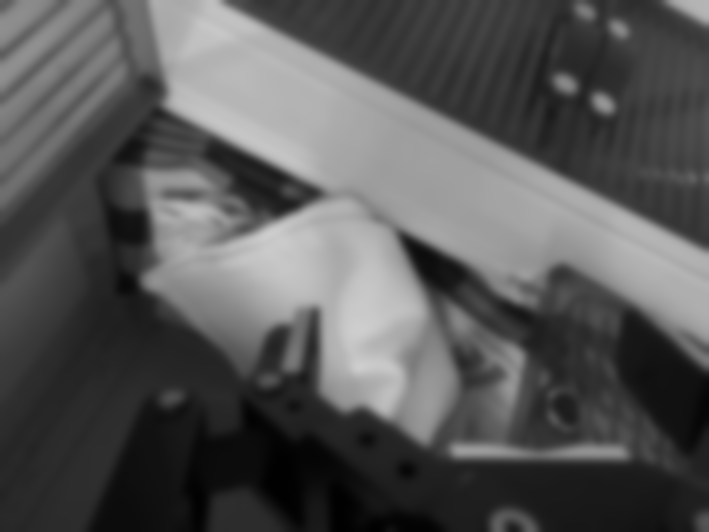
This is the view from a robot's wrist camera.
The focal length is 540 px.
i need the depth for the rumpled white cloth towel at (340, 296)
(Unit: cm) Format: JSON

{"value_cm": 23.5}

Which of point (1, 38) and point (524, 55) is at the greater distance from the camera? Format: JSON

{"value": "point (524, 55)"}

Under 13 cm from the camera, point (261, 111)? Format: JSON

{"value": false}

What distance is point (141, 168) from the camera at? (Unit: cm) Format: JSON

{"value_cm": 27.1}

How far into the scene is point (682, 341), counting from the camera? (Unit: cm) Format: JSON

{"value_cm": 13.5}

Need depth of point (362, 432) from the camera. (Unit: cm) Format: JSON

{"value_cm": 9.2}

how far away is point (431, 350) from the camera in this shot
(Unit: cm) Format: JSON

{"value_cm": 24.7}

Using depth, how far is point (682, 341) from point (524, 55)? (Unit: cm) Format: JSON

{"value_cm": 22.6}

